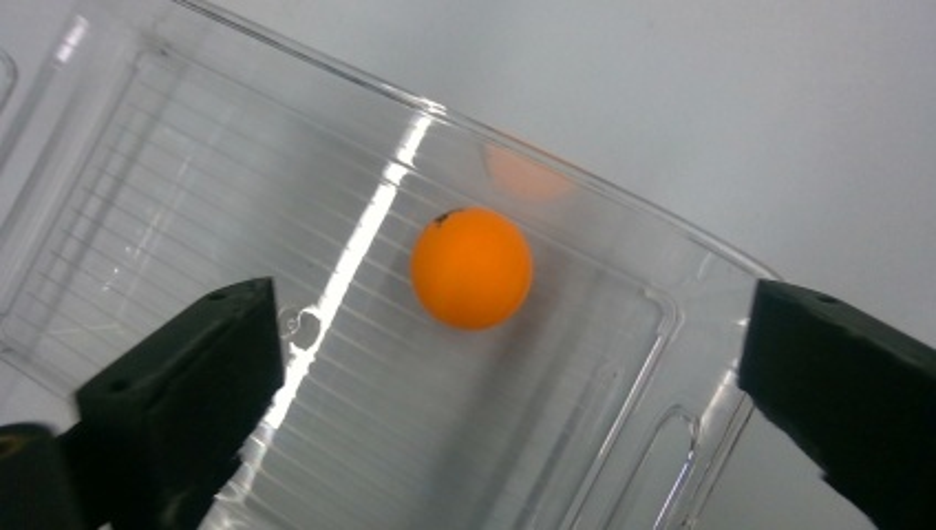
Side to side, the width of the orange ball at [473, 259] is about 38 millimeters.
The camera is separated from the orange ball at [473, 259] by 147 millimeters.
